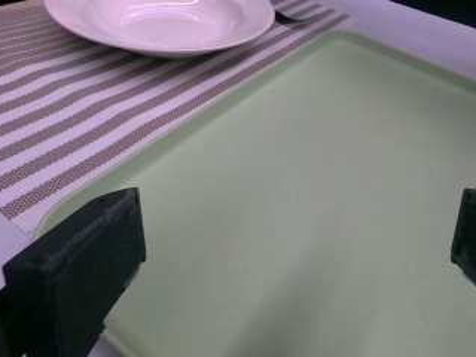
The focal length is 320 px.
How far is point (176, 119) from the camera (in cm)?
25.1
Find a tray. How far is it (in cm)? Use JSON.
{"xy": [302, 185], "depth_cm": 22.1}
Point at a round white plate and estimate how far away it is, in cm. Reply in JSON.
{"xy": [156, 27], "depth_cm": 33.3}
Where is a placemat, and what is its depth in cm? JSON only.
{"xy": [66, 100], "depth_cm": 24.8}
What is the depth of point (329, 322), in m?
0.16
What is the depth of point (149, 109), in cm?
25.5
